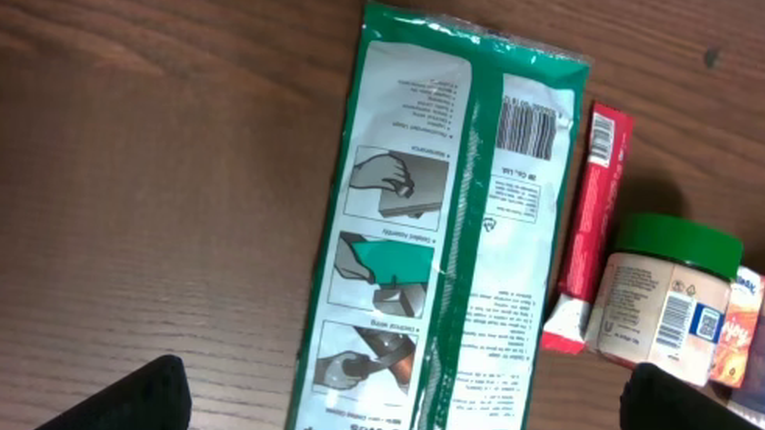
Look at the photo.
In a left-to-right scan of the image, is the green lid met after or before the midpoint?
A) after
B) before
A) after
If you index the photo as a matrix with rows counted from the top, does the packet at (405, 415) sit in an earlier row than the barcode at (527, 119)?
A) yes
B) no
B) no
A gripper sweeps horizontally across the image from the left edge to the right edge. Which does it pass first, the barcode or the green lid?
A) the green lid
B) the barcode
B) the barcode
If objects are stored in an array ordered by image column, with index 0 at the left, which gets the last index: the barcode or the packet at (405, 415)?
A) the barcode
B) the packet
A) the barcode
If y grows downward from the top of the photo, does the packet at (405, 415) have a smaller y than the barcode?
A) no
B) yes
A) no
